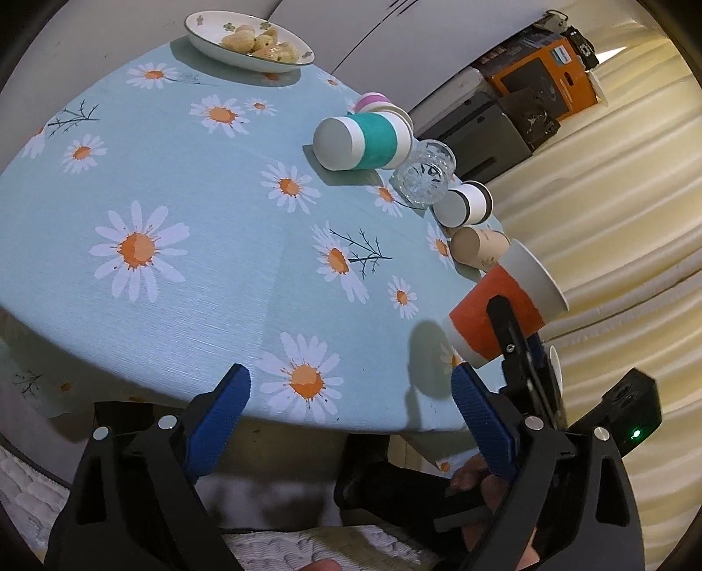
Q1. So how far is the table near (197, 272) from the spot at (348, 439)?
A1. 609 mm

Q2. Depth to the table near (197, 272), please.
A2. 142 mm

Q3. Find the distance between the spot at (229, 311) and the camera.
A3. 148 mm

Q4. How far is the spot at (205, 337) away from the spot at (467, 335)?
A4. 177 mm

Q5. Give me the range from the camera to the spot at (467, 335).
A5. 190 mm

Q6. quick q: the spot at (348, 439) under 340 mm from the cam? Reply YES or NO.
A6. NO

